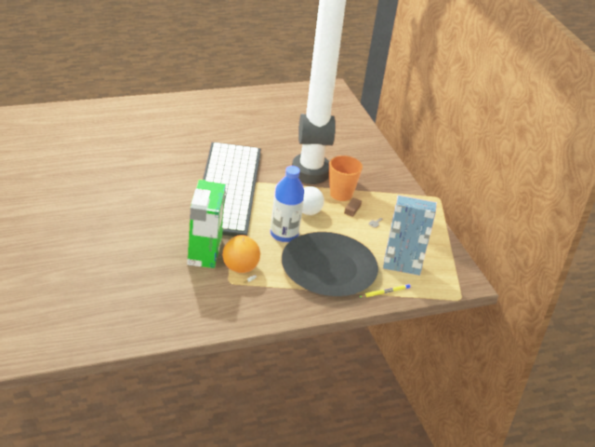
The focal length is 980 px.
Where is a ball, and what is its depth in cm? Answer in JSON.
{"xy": [312, 201], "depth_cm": 232.0}
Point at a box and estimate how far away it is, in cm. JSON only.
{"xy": [205, 223], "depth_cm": 210.1}
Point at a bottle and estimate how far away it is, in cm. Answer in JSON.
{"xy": [287, 207], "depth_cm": 221.0}
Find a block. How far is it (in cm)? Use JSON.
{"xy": [352, 207], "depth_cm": 238.0}
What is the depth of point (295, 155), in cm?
256.1
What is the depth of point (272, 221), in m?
2.26
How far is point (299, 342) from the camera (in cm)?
324.4
